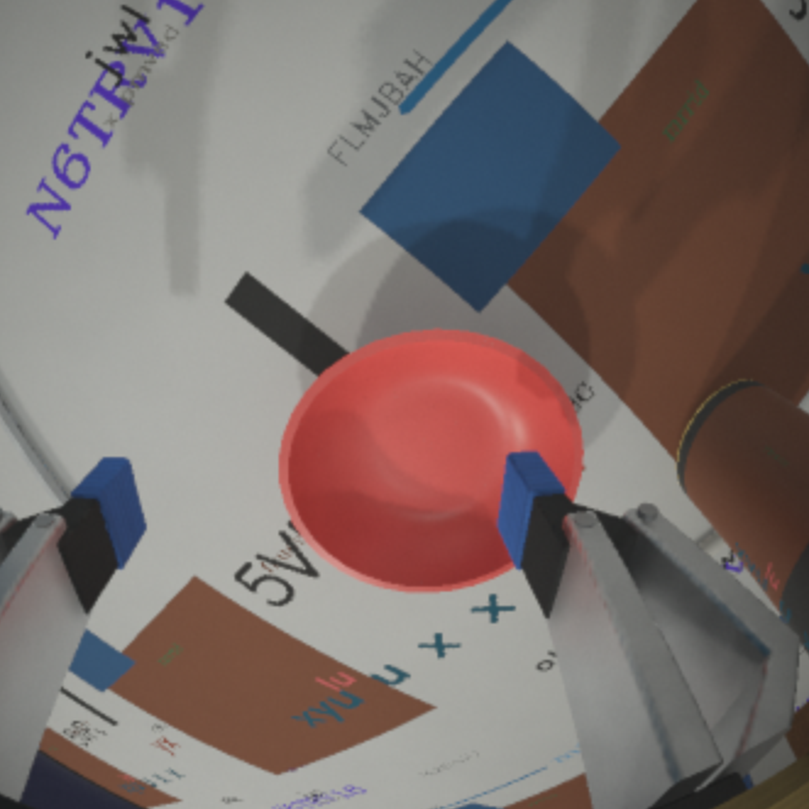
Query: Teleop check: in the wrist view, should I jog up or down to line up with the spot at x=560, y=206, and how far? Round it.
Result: 7 cm up
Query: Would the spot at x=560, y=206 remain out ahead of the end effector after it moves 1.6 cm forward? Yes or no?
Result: yes
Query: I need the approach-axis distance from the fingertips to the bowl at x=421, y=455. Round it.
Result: approx. 4 cm
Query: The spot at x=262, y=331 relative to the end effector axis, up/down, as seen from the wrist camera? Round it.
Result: 3 cm up
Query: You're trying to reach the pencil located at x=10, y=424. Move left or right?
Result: left
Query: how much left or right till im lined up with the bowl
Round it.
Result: 3 cm to the right
